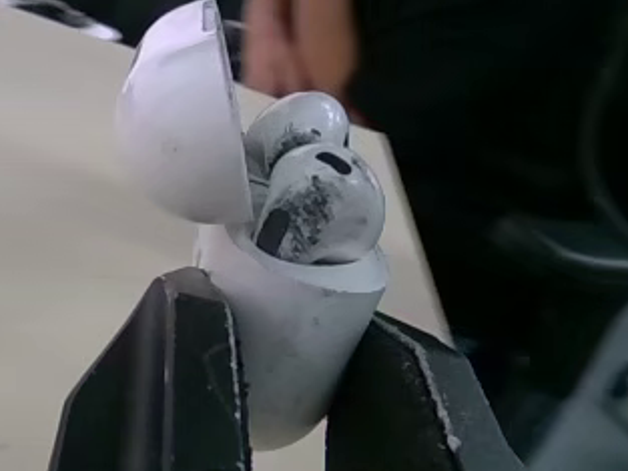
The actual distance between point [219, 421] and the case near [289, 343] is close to 17 mm.
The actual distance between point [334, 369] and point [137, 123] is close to 33 mm.
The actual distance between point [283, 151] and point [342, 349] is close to 26 mm.
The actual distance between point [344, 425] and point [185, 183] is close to 33 mm.
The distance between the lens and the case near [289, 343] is 79 mm.
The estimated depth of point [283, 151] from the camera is 95 mm.
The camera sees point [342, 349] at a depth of 83 mm.
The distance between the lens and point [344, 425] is 88 mm.
